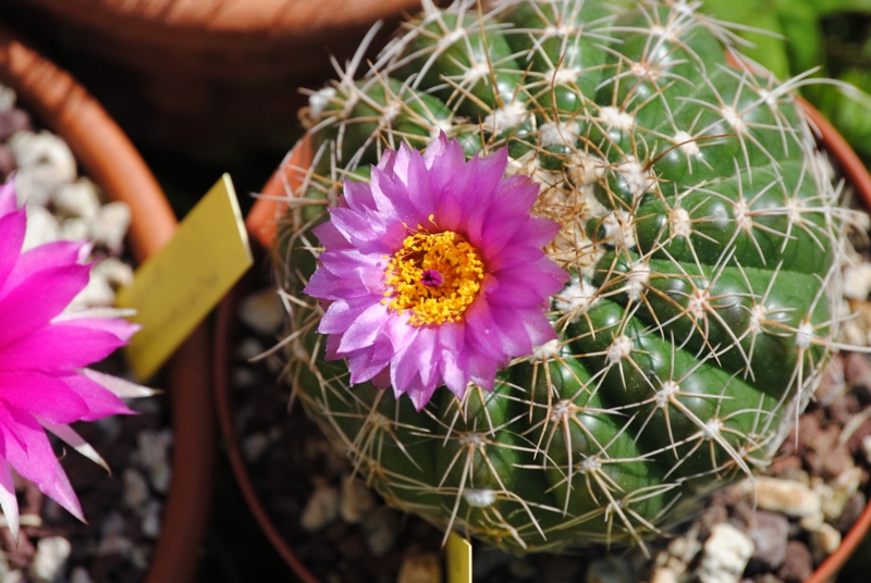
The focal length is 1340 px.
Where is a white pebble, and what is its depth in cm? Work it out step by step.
Location: (40, 165)
Edges: (39, 133), (43, 206)
Size in pixels = √((43 − 39)² + (206 − 133)²) = 73 px
Actual size ≈ 1.7 cm
Depth = focal length × actual size / size in pixels = 1340 × 1.7 / 73 = 31.2 cm
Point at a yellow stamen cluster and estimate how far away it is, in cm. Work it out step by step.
Location: (439, 261)
Edges: (388, 307), (477, 250)
Size in pixels = √((477 − 388)² + (307 − 250)²) = 106 px
Actual size ≈ 1.8 cm
Depth = focal length × actual size / size in pixels = 1340 × 1.8 / 106 = 22.8 cm
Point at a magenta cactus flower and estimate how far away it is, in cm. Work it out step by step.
Location: (434, 272)
Edges: (376, 385), (504, 148)
Size in pixels = √((504 − 376)² + (385 − 148)²) = 269 px
Actual size ≈ 4.5 cm
Depth = focal length × actual size / size in pixels = 1340 × 4.5 / 269 = 22.4 cm
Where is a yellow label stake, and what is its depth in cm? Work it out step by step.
Location: (185, 278)
Edges: (133, 370), (235, 194)
Size in pixels = √((235 − 133)² + (370 − 194)²) = 203 px
Actual size ≈ 4.4 cm
Depth = focal length × actual size / size in pixels = 1340 × 4.4 / 203 = 29.0 cm
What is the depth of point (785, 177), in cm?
25.8
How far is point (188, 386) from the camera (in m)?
0.31
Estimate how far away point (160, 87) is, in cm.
35.0
